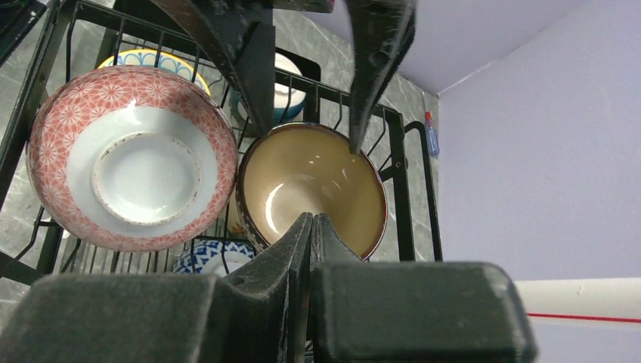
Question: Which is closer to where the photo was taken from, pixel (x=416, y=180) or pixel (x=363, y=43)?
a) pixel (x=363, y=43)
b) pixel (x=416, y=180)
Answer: a)

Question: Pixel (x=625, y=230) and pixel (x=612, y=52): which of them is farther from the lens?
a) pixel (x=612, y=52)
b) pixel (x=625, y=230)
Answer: a)

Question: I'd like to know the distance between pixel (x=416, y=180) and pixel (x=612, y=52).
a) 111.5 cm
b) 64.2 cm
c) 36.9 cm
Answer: c)

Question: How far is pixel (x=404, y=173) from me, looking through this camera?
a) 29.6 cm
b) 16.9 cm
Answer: a)

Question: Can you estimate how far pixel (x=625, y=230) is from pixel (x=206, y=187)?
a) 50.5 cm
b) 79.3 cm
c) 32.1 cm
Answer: a)

